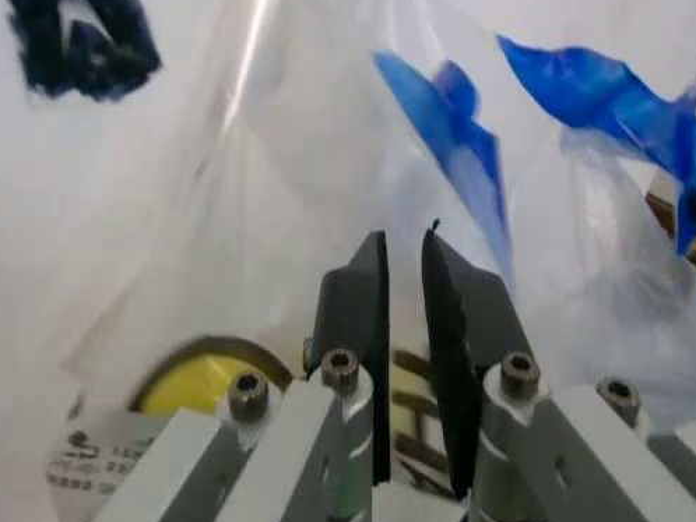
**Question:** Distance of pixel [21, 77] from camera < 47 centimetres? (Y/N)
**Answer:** Y

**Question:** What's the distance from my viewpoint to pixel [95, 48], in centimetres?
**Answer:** roughly 22.2 centimetres

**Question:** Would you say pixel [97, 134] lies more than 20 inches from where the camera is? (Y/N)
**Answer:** N

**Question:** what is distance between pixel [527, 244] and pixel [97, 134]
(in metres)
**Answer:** roughly 0.356 metres

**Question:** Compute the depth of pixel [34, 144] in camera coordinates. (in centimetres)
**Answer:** roughly 22.2 centimetres

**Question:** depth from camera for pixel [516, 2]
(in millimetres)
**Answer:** roughly 345 millimetres

